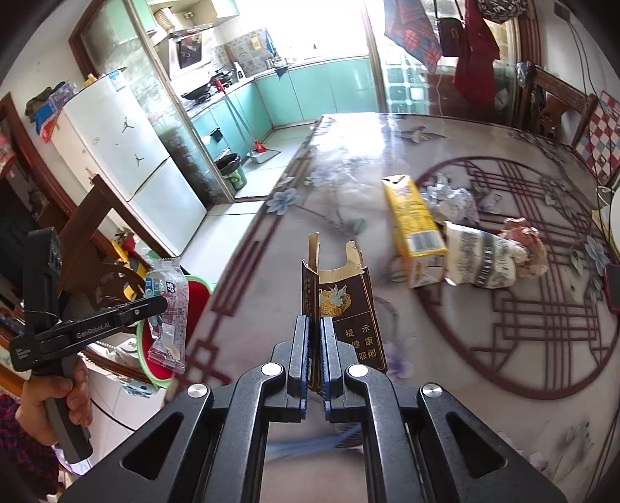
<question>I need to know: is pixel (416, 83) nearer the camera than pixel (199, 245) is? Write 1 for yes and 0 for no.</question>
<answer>1</answer>
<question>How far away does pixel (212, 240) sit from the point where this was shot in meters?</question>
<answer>1.62 metres</answer>
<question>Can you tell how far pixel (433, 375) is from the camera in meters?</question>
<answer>0.19 metres</answer>
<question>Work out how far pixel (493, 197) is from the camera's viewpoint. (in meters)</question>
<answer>0.29 metres</answer>
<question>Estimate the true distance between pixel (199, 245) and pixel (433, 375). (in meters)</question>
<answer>1.74 metres</answer>
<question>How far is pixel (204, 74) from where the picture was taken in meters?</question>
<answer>1.94 metres</answer>
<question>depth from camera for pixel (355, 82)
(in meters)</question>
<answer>1.90 metres</answer>
